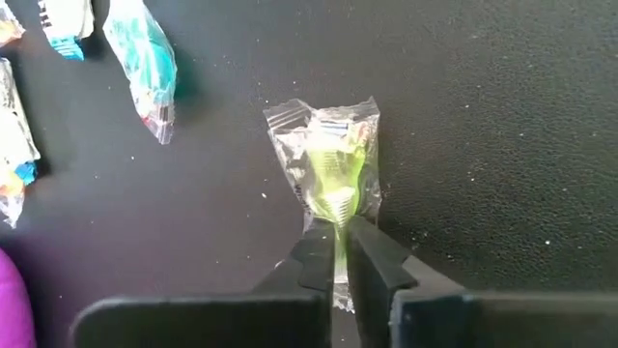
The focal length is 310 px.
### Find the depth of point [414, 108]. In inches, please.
3.5in.

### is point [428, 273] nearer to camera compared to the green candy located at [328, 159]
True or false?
True.

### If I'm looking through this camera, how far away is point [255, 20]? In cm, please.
10.7cm.

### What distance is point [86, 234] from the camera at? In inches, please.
6.8in.

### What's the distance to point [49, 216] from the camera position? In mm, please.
189mm.

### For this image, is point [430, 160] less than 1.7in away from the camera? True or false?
False.

